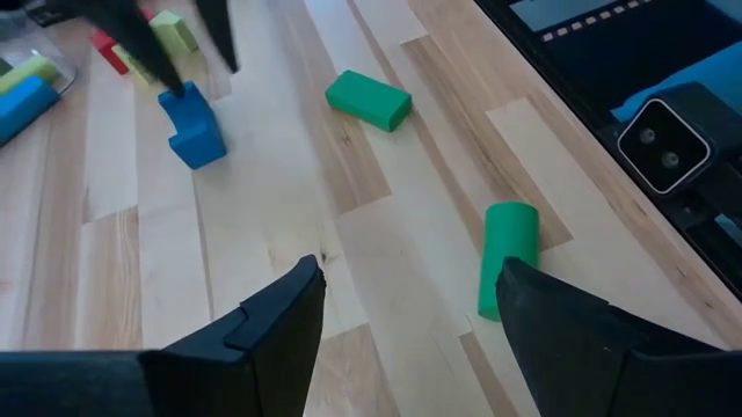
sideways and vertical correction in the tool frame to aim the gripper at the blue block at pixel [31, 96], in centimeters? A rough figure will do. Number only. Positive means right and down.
-32, -4
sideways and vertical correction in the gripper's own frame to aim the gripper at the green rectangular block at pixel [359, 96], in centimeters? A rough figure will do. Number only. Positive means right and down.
-2, -4
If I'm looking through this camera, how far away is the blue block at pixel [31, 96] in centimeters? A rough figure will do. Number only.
33
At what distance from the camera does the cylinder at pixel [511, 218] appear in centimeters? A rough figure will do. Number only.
20
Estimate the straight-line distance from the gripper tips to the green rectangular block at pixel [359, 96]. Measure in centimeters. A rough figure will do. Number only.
20
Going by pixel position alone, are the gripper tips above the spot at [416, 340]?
yes
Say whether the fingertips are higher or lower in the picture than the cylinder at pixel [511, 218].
lower
